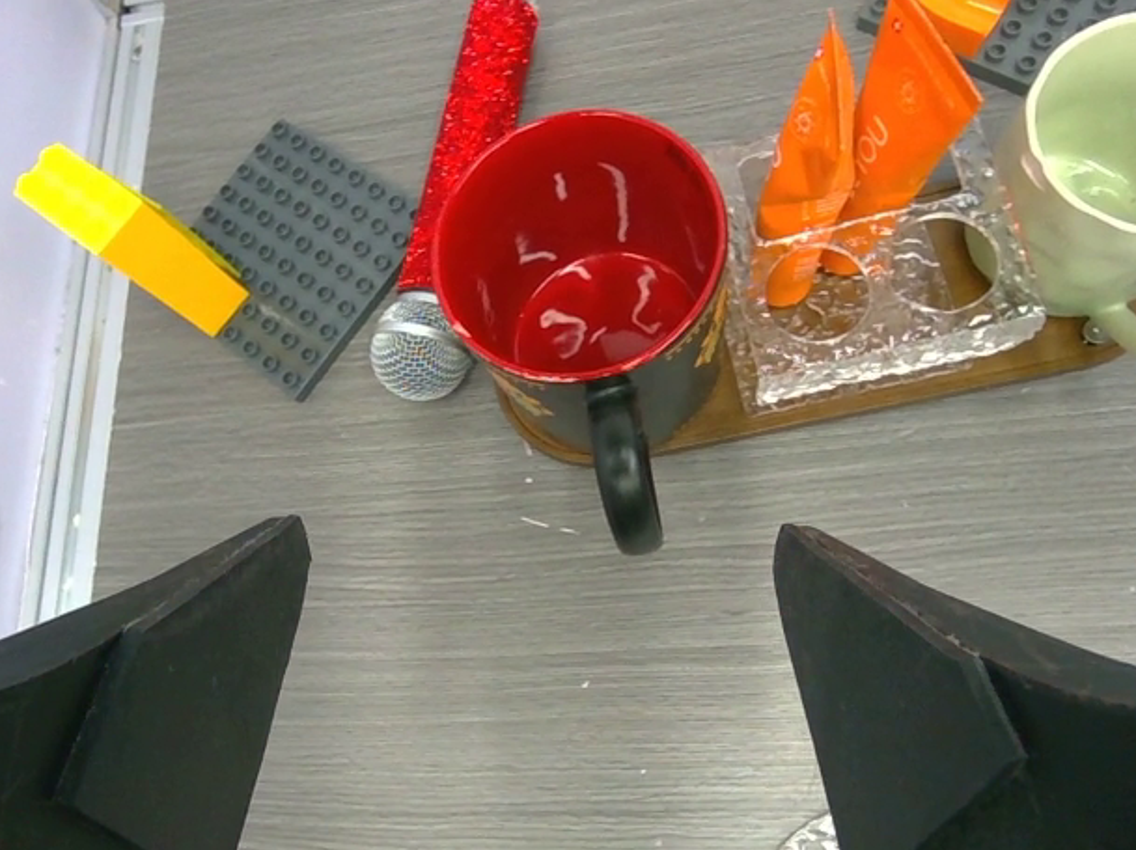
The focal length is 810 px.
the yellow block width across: 1.4 inches.
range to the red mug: 14.0 inches.
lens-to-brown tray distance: 13.7 inches.
